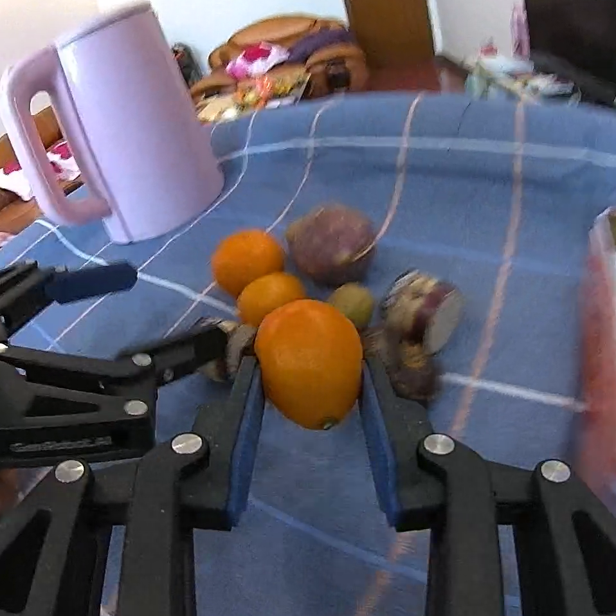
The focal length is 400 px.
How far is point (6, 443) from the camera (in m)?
0.087
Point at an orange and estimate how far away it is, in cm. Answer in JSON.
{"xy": [308, 350], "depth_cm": 10.8}
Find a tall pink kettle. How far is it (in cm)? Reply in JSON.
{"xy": [112, 82], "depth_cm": 27.9}
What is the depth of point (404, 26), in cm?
358.6
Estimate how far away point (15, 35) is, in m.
2.600
